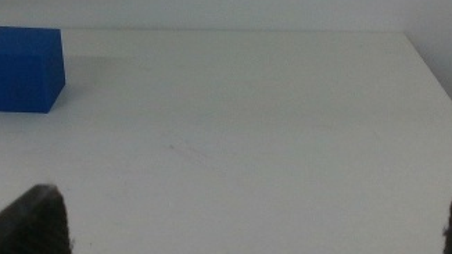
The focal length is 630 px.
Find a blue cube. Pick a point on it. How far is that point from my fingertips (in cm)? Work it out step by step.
Where the fingertips would meet: pixel (256, 232), depth ~ 11.9 cm
Blue cube: pixel (21, 70), depth ~ 48.0 cm
Ahead = object depth - fingertip depth = 48.0 - 11.9 = 36.1 cm
Right of the fingertips ~ -15.8 cm
Down from the fingertips ~ -2.7 cm
Straight-line distance = sqrt(ahead**2 + right**2 + down**2) = sqrt(36.1**2 + (-15.8)**2 + (-2.7)**2) = 39.5 cm
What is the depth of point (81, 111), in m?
0.50
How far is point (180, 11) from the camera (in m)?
0.66
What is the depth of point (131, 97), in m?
0.53
